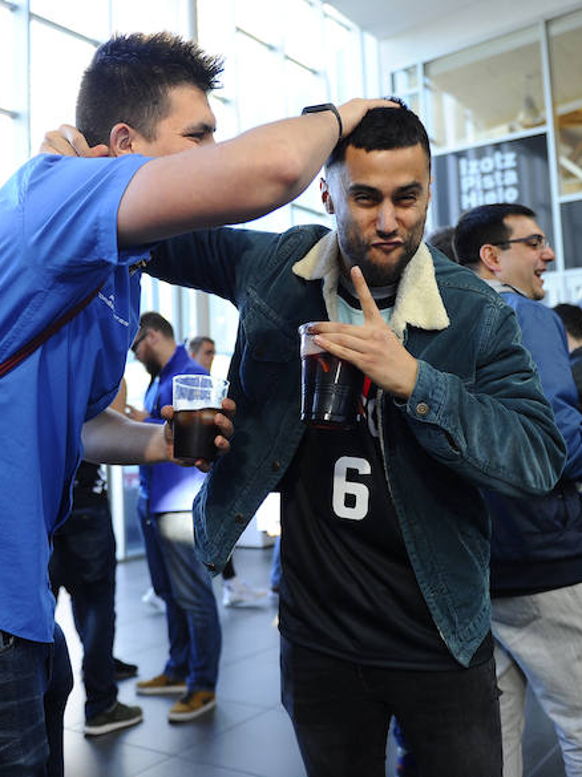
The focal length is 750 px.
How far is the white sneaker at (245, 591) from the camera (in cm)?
580.5
